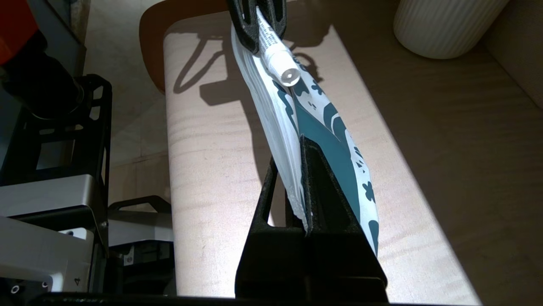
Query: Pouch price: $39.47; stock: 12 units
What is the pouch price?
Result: $39.47
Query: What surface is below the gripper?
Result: It is a smooth, pale beige surface with rounded corners, lit brightly and crossed by shadows.
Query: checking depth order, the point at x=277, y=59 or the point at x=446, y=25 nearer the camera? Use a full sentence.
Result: Measured from the camera, the closer of the point at x=277, y=59 and the point at x=446, y=25 is the point at x=277, y=59.
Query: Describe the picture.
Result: Black gripper jaws are around a teal and white patterned item with a white tube at its far end, above a pale surface, with robot parts on the left and a white ribbed container at the top right.
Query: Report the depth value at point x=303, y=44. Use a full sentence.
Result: Point x=303, y=44 has a depth from the camera of 31.9 cm.
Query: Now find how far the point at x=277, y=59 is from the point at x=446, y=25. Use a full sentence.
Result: The distance from the point at x=446, y=25 to the point at x=277, y=59 is 23.4 cm.
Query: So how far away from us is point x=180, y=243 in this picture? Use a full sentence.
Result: Measured from the camera, point x=180, y=243 is 22.4 cm away.
